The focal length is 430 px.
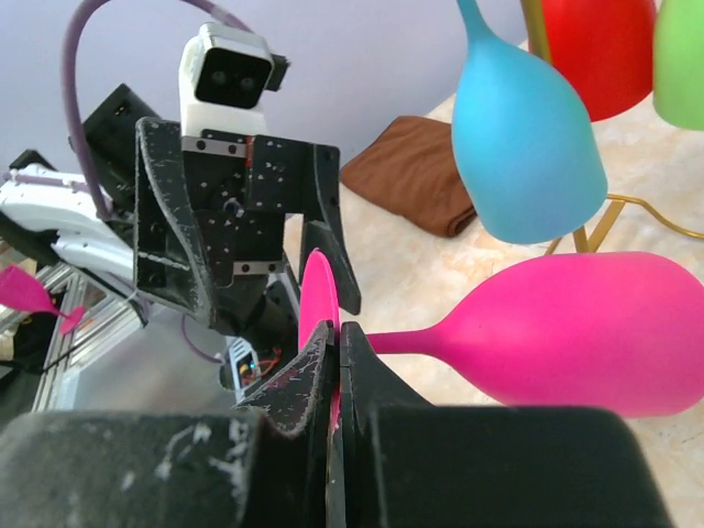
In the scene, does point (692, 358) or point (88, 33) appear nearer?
point (692, 358)

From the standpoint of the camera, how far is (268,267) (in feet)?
1.00

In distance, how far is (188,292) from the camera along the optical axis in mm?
220

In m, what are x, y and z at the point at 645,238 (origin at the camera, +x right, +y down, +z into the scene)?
(0.289, -0.029, 0.419)

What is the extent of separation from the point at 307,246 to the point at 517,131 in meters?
0.15

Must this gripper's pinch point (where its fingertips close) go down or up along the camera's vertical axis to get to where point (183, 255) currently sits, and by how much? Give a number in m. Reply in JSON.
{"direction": "up", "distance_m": 0.026}

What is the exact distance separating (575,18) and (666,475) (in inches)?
12.60

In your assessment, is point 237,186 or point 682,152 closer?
point 237,186

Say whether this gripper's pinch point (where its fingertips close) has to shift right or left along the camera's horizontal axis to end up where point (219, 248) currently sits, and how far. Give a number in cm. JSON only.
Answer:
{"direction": "left", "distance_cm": 8.1}

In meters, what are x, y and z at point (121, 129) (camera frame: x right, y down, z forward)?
(-0.159, -0.096, 0.296)

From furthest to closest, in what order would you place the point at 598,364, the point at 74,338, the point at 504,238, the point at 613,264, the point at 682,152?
the point at 74,338 → the point at 682,152 → the point at 504,238 → the point at 613,264 → the point at 598,364

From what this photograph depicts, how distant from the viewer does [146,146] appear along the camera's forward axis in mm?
224

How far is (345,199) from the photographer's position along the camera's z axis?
2.390ft

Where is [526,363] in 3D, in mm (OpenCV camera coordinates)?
(68, 37, 168)

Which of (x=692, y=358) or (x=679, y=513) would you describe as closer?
(x=692, y=358)

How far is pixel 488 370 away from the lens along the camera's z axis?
173 millimetres

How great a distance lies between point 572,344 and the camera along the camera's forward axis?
165 millimetres

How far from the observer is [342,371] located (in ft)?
0.32

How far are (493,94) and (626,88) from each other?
5.33 inches

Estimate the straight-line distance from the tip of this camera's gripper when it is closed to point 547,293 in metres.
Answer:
0.09

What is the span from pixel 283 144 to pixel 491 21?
0.67m

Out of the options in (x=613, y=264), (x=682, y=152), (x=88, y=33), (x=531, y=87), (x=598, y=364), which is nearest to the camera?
(x=598, y=364)

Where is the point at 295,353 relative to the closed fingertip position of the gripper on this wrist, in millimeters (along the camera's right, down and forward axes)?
(-70, 92, 414)

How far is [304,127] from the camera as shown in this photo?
0.75 m

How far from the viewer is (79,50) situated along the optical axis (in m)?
0.59

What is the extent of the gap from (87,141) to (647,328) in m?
0.34

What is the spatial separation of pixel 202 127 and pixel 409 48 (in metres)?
0.59
